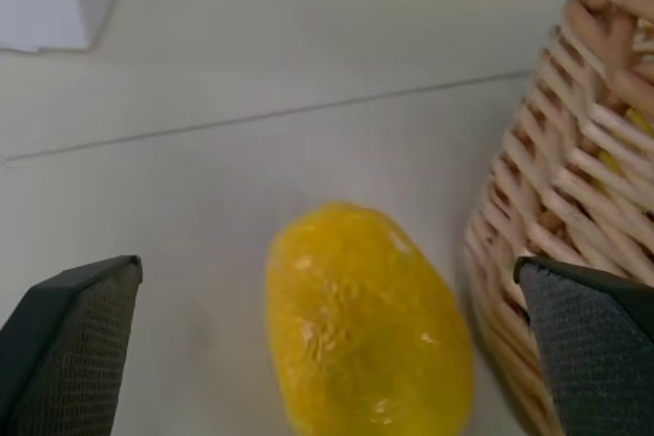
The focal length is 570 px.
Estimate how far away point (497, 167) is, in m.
0.161
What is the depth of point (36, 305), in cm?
7.4
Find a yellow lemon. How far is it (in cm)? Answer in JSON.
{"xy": [371, 365], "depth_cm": 12.6}
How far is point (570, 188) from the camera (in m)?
0.127
